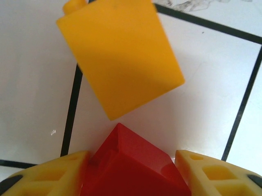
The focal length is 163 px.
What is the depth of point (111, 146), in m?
0.080
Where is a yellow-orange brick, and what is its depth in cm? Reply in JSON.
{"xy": [120, 61], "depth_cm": 5.6}
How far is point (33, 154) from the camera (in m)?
0.090
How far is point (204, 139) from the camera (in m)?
0.101
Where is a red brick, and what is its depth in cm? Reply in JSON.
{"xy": [135, 169], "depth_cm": 6.8}
